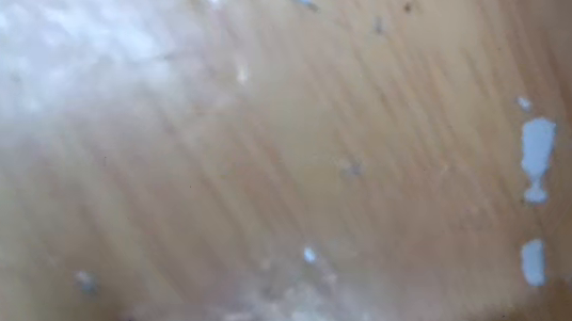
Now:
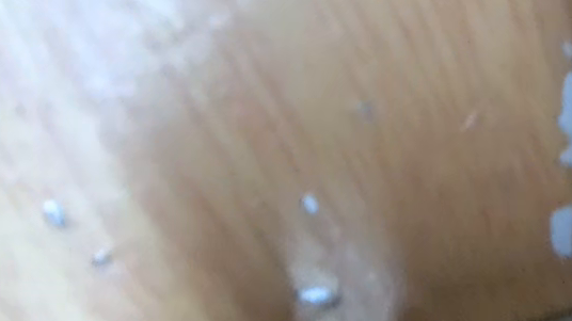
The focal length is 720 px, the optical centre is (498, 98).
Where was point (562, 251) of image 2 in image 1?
[534, 280]
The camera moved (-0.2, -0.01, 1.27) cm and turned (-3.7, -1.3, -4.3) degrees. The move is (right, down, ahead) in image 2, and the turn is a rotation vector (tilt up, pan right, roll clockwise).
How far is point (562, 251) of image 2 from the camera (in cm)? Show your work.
In image 1: (534, 280)
Lens distortion: small, but non-square pixels can throw off triangulation
Depth ~ 8.7 cm
